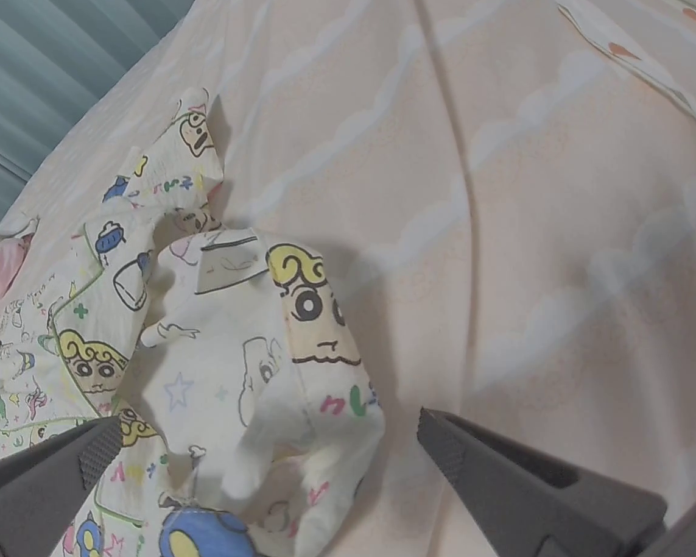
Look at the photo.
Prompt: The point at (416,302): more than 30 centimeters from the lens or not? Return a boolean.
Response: false

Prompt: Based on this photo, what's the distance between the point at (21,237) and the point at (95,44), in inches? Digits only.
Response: 40.0

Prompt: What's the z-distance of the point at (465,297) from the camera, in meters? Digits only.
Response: 0.117

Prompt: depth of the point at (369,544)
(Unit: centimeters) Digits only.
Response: 9.5

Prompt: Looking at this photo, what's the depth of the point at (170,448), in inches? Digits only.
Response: 5.2

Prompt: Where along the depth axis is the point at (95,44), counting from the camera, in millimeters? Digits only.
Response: 804

